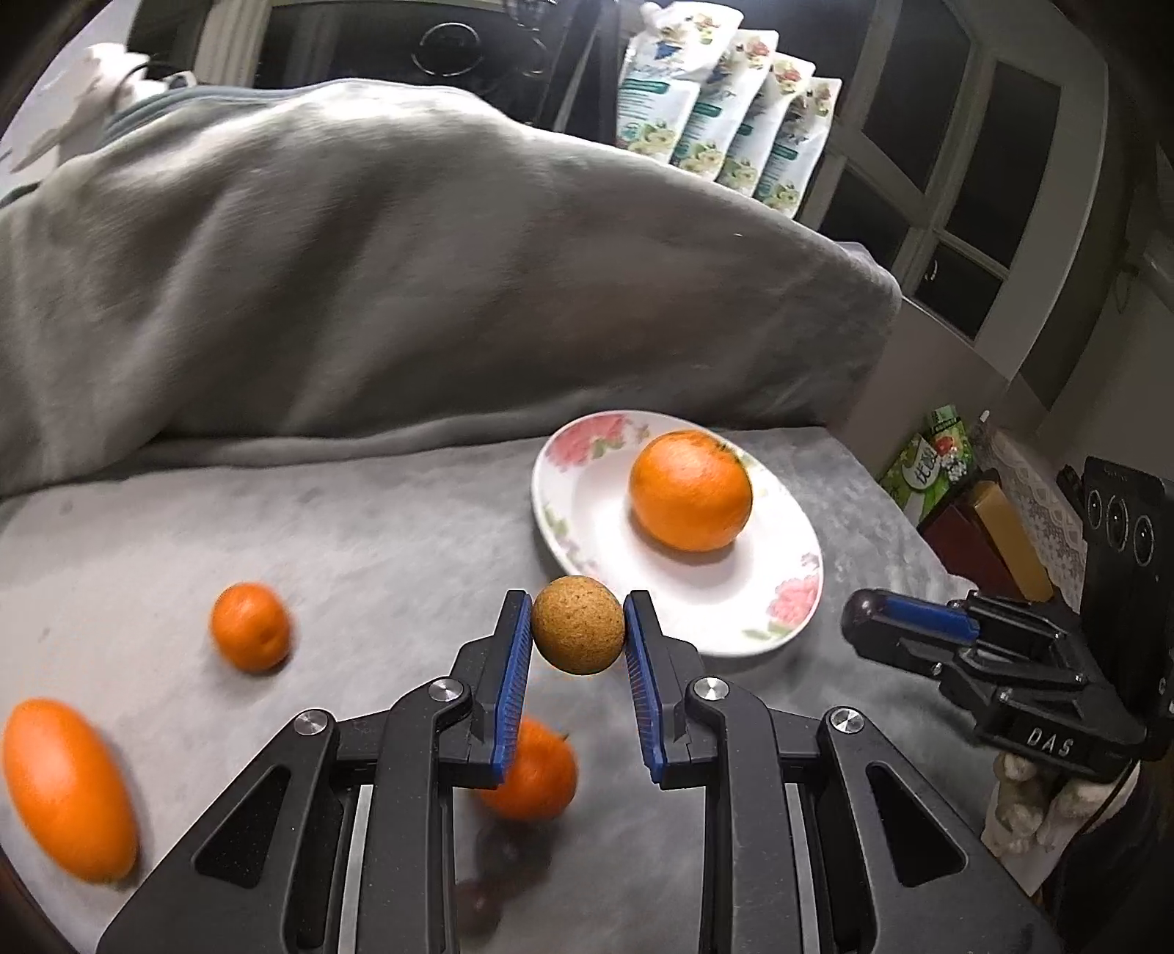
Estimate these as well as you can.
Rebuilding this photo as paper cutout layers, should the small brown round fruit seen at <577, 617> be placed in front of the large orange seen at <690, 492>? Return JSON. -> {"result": "yes"}
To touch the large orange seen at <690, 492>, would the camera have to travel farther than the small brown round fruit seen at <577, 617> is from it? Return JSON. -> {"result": "yes"}
